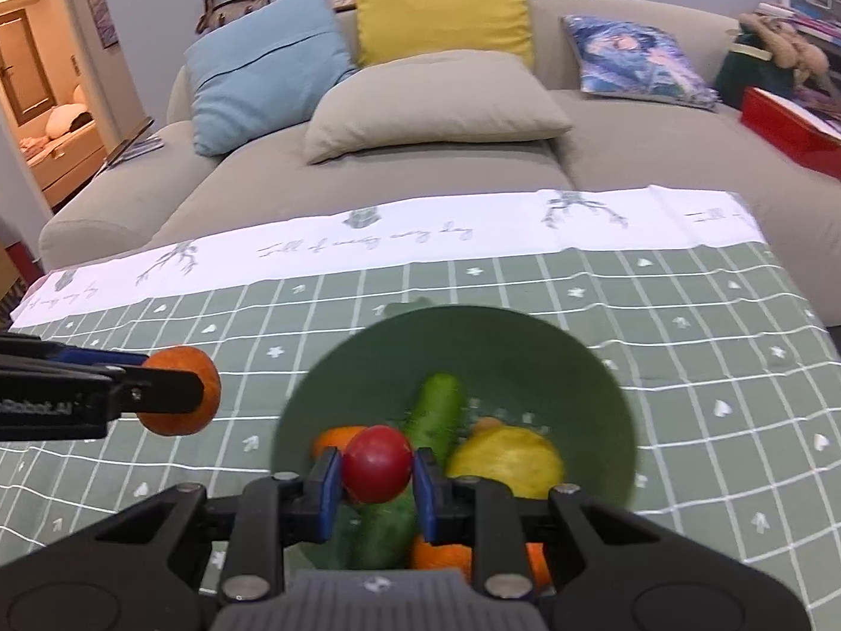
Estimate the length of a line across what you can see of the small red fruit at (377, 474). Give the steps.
True size ≈ 2.6 cm
Endpoints: (377, 425), (377, 503)
Apparent size = 503 - 425 = 78 px
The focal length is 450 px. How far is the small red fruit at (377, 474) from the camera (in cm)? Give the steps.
Distance from the camera = focal length · true size / apparent size = 450 · 2.6 / 78 = 15.0 cm
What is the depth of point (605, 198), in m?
0.52
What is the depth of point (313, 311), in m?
0.45
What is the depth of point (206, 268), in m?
0.57
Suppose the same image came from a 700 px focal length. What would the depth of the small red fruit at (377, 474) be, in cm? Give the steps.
Distance from the camera = focal length · true size / apparent size = 700 · 2.6 / 78 = 23.3 cm
